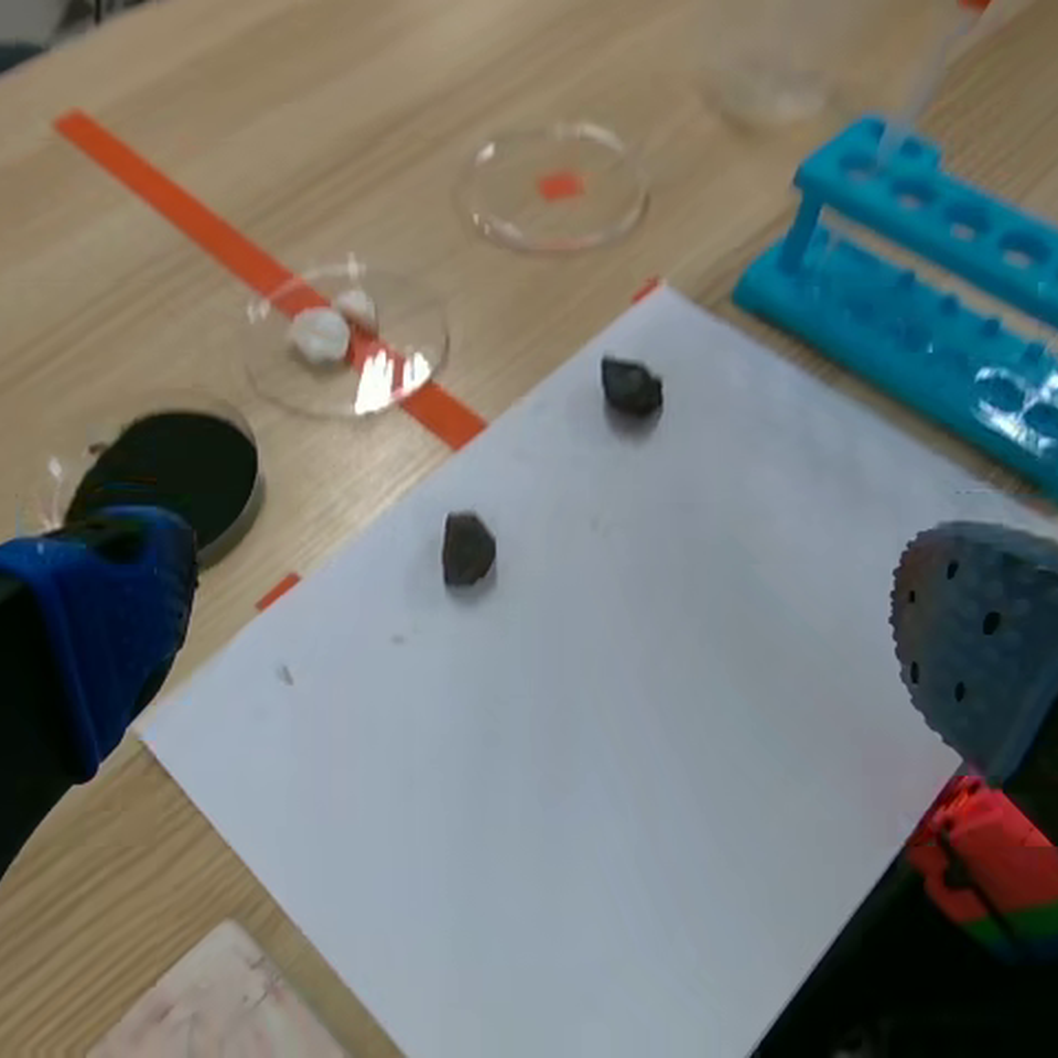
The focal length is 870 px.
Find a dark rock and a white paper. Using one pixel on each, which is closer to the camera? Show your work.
Dark rock: at (470, 549), depth ~ 31.8 cm
White paper: at (574, 810), depth ~ 28.4 cm
Depths: 28.4 < 31.8
Closer to the camera: white paper
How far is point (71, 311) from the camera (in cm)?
40.0
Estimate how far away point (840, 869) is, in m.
0.273
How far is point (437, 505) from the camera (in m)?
0.343
